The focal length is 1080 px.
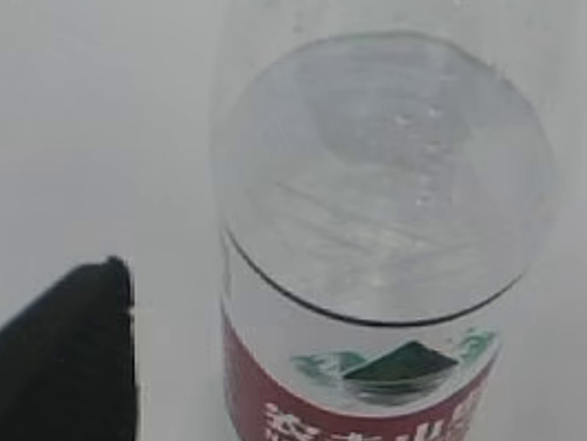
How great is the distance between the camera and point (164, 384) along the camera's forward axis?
0.323 m

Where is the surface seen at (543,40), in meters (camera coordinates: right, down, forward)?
(0.092, -0.066, 0.389)

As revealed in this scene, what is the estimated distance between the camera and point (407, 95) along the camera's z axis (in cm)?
16.1

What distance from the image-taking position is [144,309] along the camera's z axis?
334 mm

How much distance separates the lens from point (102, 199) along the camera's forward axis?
1.156 feet

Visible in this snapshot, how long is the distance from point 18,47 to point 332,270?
232 millimetres

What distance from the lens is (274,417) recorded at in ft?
0.802

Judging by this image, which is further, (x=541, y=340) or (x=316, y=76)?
(x=541, y=340)

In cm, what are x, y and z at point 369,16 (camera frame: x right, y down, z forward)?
(1.1, -2.9, 15.3)

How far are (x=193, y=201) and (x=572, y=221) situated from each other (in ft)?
0.403

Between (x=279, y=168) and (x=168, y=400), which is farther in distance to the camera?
(x=168, y=400)

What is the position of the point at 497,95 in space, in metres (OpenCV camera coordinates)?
(0.032, -0.019, 0.165)

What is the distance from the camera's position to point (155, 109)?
37.0cm

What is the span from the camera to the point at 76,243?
345 millimetres

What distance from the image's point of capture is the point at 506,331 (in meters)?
0.332

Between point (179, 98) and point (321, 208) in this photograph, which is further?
point (179, 98)

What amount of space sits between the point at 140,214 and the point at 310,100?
0.627 ft

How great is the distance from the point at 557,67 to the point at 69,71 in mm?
171

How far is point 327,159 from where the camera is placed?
0.170 m

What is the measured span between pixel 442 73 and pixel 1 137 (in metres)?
0.235

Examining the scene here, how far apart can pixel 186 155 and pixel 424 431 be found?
0.153 metres
